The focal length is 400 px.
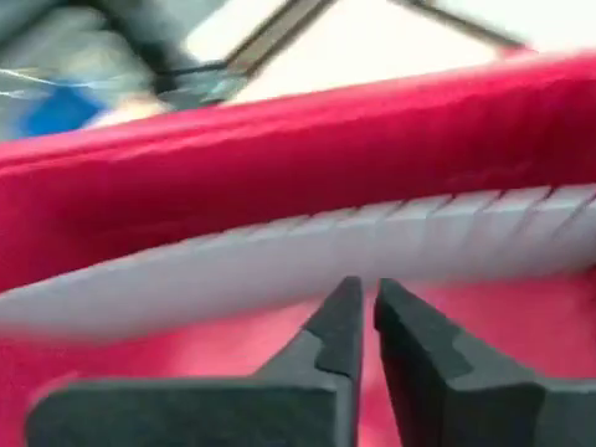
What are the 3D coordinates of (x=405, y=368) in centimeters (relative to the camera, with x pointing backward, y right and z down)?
(-8.1, 2.2, 3.0)

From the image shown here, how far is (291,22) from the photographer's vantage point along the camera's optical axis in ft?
2.356

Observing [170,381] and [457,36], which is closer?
[170,381]

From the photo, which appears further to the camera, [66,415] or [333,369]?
[333,369]

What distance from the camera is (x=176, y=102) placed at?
1.959 ft

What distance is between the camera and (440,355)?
0.064 m

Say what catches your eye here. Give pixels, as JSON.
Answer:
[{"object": "grey divider", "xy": [339, 250]}]

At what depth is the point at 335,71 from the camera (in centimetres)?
64.7

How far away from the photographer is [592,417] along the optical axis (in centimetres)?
3.4

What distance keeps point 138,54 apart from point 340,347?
582 mm

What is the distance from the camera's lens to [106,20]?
0.516 metres

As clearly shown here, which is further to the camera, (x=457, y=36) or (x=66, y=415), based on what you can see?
(x=457, y=36)

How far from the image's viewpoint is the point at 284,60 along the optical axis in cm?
69.7

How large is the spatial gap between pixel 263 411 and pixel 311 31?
0.758m

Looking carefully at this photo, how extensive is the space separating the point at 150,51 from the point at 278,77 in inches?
8.36

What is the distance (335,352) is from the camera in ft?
0.217

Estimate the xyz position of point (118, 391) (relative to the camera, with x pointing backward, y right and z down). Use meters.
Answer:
(-0.037, -0.016, 0.015)
